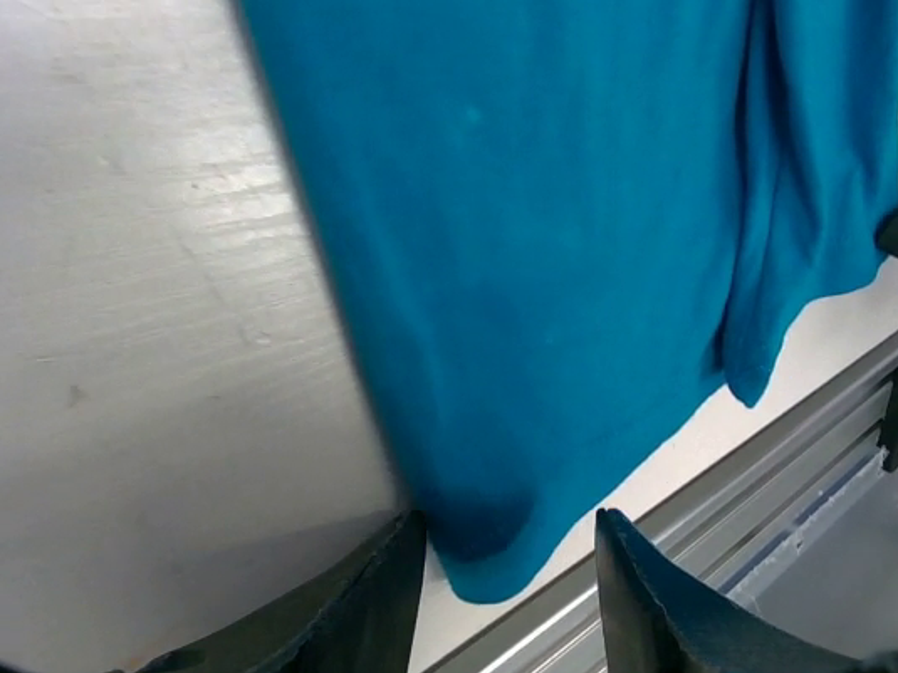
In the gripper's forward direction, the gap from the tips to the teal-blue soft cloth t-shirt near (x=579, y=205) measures 1.9 inches.
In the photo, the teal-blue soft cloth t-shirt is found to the right of the gripper.
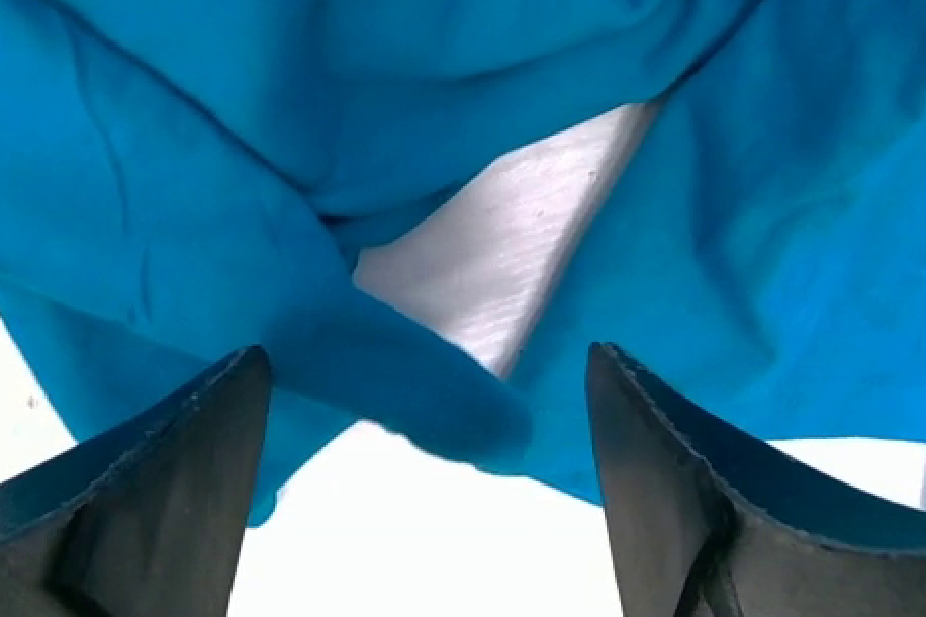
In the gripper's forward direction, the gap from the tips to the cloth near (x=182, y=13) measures 1.5 inches.
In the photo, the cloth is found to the left of the gripper.
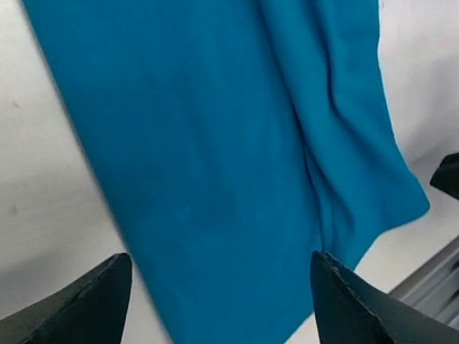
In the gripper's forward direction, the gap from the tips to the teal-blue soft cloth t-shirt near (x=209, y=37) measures 4.3 inches.
